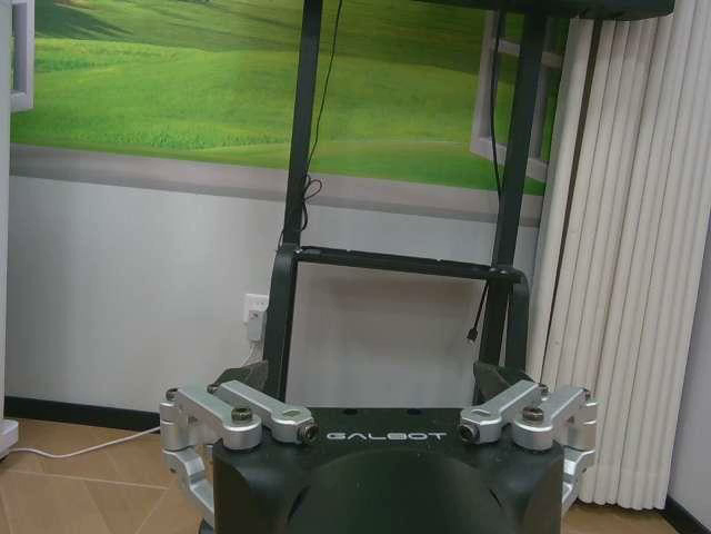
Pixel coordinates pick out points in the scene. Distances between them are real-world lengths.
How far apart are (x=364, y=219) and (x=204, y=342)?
19.68 inches

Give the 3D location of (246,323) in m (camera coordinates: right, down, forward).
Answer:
(-0.259, 0.177, 0.932)

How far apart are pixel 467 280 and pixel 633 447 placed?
20.08 inches

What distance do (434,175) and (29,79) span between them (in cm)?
97.6

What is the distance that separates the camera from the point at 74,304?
3.115 feet

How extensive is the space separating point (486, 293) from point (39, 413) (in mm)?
1141

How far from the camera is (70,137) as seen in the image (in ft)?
2.982

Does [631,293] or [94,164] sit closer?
[631,293]

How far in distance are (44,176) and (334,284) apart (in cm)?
74.5

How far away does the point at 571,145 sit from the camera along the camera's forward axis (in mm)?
803

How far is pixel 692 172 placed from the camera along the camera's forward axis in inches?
31.03

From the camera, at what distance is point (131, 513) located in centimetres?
72.7

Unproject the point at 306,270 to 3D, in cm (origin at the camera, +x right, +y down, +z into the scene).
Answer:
(-11.4, 5.0, 93.9)

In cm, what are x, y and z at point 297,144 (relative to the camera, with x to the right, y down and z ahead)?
(-11.5, -21.9, 79.6)

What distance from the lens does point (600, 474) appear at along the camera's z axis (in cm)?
84.9

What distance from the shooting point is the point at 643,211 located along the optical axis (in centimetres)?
79.9

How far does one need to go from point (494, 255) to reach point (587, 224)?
195 millimetres

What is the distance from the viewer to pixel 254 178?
91.5 cm

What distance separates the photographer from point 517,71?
0.817 m
